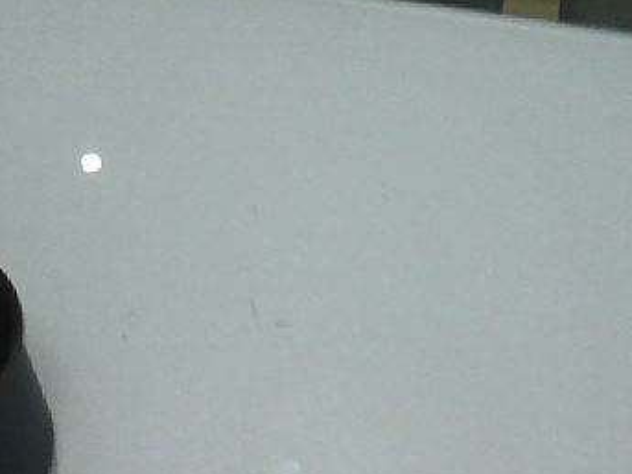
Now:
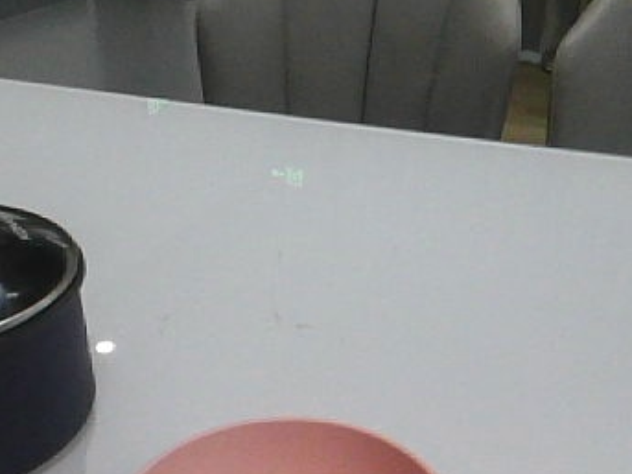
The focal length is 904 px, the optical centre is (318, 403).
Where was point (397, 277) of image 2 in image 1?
[387, 249]
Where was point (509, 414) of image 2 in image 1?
[510, 452]
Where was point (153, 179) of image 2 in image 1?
[110, 102]
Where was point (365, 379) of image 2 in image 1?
[352, 404]
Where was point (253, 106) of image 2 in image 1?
out of view
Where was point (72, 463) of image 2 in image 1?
out of view
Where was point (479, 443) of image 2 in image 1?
out of view
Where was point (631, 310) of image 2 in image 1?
out of view
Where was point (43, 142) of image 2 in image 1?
out of view
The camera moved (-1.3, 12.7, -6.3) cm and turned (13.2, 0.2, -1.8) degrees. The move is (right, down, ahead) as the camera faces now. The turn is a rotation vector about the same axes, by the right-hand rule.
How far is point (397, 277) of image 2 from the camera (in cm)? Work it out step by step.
In image 1: (387, 249)
Lens distortion: small
Without the rotation = (387, 249) rotated by (-13.2, -0.2, 1.8) degrees = (384, 461)
Disparity in y = 461 − 277 = 184 px
Pixels from centre = 461 − 403 = 58 px
Depth = (focal length × move down − pixels from centre × move ahead) / disparity = (904 × 12.7 − 58 × (-6.3)) / 184 = (11480.8 − (-365.4)) / 184 = 11846.2 / 184 = 64.4 cm
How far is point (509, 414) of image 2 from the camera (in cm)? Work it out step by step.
In image 1: (510, 452)
Lens distortion: small
Without the rotation = (510, 452) rotated by (-13.2, -0.2, 1.8) degrees = (509, 674)
Disparity in y = 674 − 414 = 260 px
Pixels from centre = 674 − 403 = 271 px
Depth = (focal length × move down − pixels from centre × move ahead) / disparity = (904 × 12.7 − 271 × (-6.3)) / 260 = (11480.8 − (-1707.3)) / 260 = 13188.1 / 260 = 50.7 cm
